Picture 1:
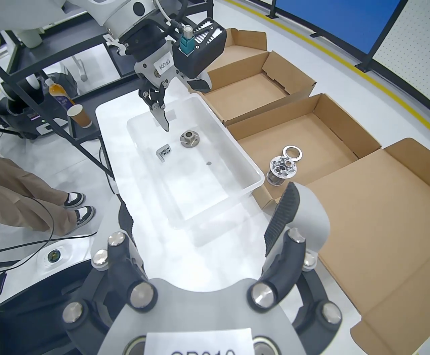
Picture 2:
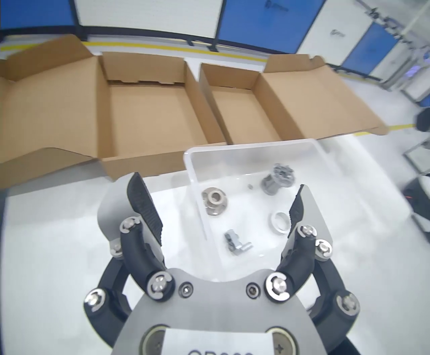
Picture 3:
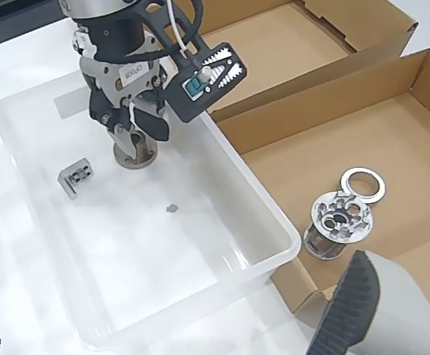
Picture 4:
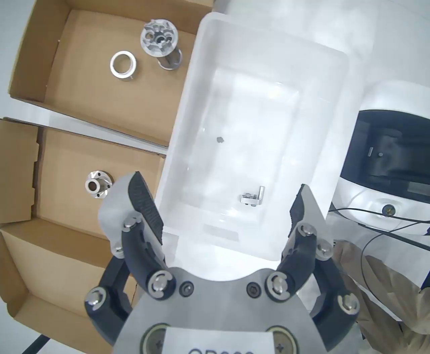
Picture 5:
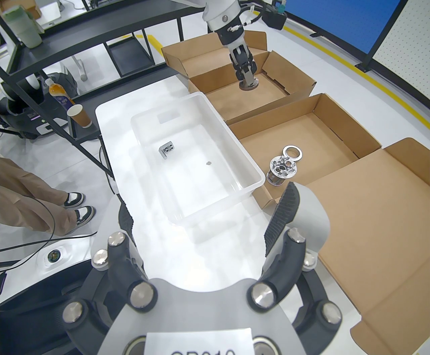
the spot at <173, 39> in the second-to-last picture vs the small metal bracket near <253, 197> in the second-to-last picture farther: The small metal bracket near <253, 197> in the second-to-last picture
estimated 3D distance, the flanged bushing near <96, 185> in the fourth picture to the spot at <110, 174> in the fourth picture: 0.034 m
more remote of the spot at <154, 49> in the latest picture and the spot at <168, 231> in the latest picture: The spot at <154, 49> in the latest picture
